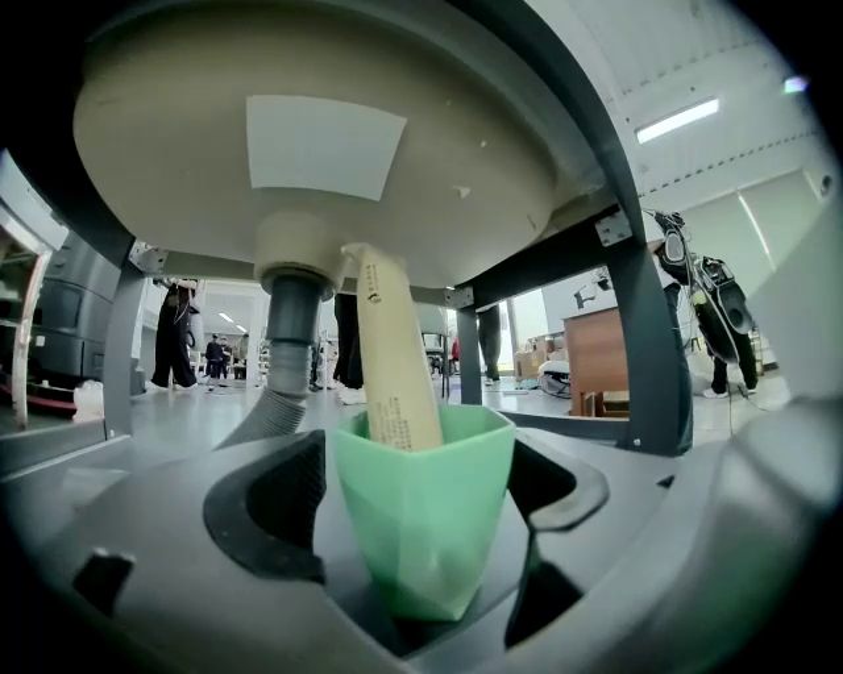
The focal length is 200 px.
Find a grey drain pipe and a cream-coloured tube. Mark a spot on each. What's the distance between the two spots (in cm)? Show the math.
Grey drain pipe: at (293, 329), depth ≈ 12.3 cm
Cream-coloured tube: at (391, 363), depth ≈ 9.1 cm
Difference in the image plane ≈ 7.6 cm
Depth difference = 12.3 − 9.1 = 3.2 cm
Total distance = √(difference in the image plane² + depth difference²) = √(7.6² + 3.2²) = 8.2 cm
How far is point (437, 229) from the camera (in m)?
0.158
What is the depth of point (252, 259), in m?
0.161
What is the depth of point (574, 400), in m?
0.787
